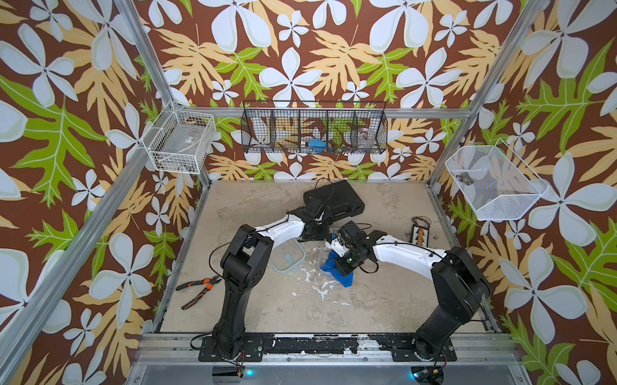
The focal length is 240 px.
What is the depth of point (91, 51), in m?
0.600
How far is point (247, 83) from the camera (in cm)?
87.4
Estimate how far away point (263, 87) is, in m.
0.889
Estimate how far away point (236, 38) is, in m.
0.763
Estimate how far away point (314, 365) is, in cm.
73.3
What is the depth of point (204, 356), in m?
0.739
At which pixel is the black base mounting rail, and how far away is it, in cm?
(400, 349), 75.3 cm
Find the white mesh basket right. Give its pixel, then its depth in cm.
(503, 187), 80.7 cm
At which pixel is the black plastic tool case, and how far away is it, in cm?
(332, 201), 106.1 cm
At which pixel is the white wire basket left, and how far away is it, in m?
(182, 141), 0.870 m
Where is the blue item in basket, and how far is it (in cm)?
(317, 145), 95.6 cm
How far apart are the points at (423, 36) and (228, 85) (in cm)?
68.8
